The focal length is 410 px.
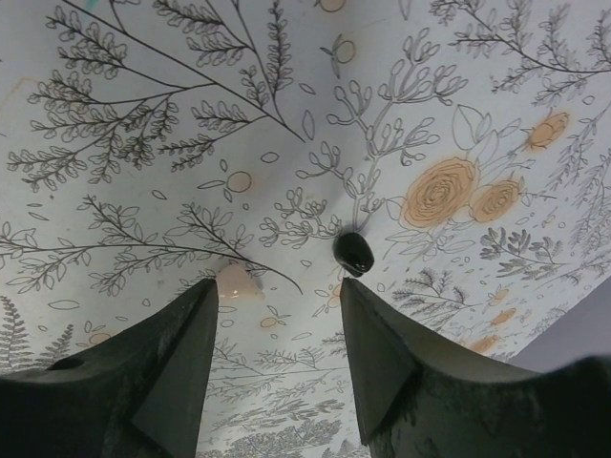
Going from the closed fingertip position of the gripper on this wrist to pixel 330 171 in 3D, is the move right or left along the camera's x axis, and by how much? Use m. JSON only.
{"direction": "right", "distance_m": 0.019}

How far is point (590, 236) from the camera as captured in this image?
0.282 metres

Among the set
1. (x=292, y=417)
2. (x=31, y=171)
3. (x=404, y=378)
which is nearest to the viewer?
(x=404, y=378)

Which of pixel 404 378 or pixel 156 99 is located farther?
pixel 156 99

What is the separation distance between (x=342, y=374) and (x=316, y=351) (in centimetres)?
4.6

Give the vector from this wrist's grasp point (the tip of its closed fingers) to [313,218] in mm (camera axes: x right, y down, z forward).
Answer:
(13, -24, 23)

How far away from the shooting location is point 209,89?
0.119 m

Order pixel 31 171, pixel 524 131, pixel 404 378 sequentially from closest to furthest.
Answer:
pixel 404 378
pixel 31 171
pixel 524 131

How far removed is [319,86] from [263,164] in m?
0.032

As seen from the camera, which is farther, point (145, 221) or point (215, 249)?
point (215, 249)

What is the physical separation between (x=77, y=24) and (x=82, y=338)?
124 millimetres

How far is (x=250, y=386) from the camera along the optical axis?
246 mm

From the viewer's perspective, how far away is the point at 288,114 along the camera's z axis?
0.135 m

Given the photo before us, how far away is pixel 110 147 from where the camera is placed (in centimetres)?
11.9

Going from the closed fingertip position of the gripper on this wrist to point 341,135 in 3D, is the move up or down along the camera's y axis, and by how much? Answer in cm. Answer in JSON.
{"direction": "up", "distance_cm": 5.3}

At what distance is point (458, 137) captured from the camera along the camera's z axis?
17.3 centimetres

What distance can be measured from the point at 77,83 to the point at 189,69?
1.16 inches

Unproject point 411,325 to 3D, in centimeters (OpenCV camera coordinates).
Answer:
(2.5, 2.3, 9.7)

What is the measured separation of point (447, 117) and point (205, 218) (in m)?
0.100

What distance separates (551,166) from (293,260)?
138 millimetres

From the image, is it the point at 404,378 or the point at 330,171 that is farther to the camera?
the point at 330,171

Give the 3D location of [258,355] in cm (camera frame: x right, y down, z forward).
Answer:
(-2.6, 7.0, 22.5)

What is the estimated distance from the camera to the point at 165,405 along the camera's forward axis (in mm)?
80

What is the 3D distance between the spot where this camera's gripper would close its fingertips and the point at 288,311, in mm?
64

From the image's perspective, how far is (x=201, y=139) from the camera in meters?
0.129

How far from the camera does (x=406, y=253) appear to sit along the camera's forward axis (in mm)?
214

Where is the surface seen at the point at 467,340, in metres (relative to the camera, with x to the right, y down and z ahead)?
(0.124, 0.086, 0.324)
